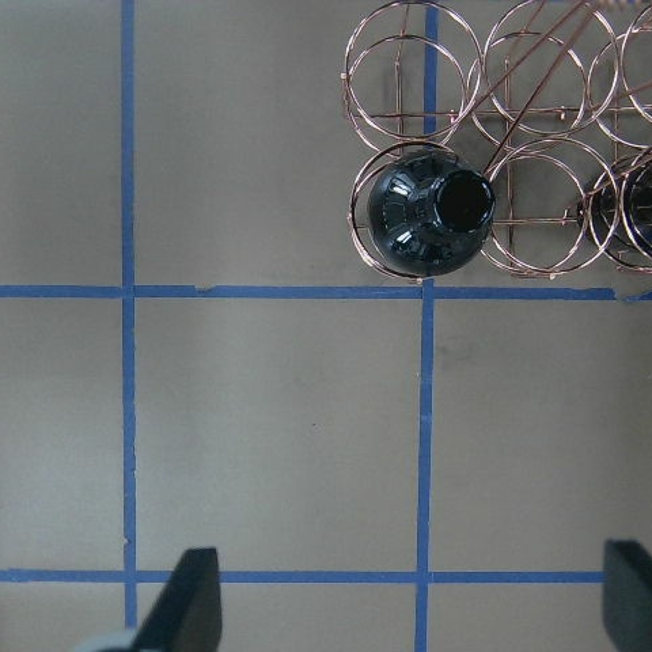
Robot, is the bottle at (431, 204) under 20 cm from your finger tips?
yes
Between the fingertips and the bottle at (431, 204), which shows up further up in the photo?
the bottle at (431, 204)
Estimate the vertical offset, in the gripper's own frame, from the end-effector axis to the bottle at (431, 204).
up by 10.0 cm
